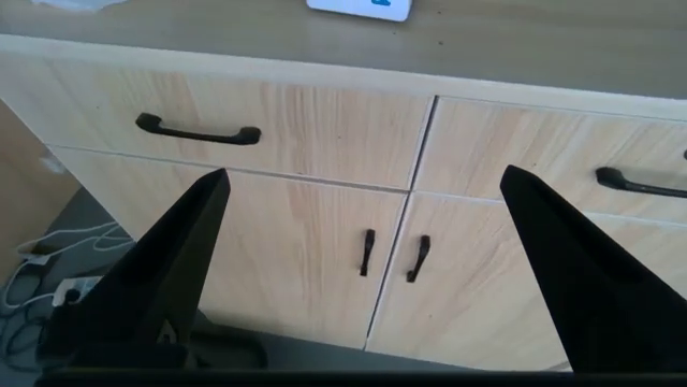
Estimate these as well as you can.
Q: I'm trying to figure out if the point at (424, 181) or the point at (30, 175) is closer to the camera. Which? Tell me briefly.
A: The point at (424, 181).
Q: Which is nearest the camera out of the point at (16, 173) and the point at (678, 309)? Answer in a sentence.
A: I'd say the point at (678, 309).
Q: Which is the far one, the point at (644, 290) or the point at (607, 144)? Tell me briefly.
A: Farther: the point at (607, 144)
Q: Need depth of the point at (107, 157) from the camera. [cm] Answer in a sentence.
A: I'd say 43.4 cm.
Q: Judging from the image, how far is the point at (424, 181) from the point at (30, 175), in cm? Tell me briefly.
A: Approximately 145.0 cm.
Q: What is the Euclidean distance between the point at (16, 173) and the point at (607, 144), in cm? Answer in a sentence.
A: The distance is about 160.4 cm.
